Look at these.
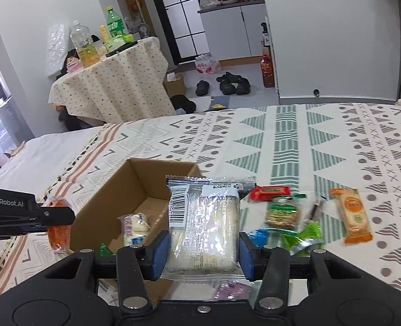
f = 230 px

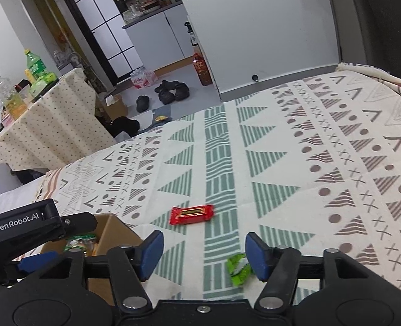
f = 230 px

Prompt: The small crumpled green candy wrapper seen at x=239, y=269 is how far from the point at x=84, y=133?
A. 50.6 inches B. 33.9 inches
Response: B.

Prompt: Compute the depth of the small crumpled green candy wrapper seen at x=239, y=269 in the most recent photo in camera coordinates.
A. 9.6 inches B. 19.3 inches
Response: A.

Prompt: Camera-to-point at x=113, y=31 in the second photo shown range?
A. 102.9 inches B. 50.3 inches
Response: A.

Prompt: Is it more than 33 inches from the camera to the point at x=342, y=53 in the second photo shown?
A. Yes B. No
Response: A.

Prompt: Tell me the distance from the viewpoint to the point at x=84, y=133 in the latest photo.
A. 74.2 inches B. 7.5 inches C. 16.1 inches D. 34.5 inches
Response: D.

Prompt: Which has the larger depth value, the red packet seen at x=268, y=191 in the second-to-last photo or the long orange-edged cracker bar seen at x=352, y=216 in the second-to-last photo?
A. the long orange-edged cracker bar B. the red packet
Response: B.

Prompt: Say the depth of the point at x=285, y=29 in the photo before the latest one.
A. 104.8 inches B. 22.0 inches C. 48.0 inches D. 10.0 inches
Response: C.

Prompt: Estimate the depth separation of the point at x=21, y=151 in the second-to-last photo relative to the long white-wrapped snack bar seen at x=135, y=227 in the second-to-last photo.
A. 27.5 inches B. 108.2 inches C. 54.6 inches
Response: A.

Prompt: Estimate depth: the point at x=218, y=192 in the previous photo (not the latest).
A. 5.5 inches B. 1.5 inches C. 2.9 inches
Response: A.

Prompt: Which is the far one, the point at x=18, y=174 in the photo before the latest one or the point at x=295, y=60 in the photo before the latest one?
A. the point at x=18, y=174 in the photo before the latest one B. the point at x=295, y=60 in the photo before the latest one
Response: B.

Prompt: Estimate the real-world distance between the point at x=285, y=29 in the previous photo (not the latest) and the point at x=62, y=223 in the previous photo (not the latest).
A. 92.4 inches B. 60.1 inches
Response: B.

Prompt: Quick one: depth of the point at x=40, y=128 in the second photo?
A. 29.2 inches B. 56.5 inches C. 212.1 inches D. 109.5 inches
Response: A.

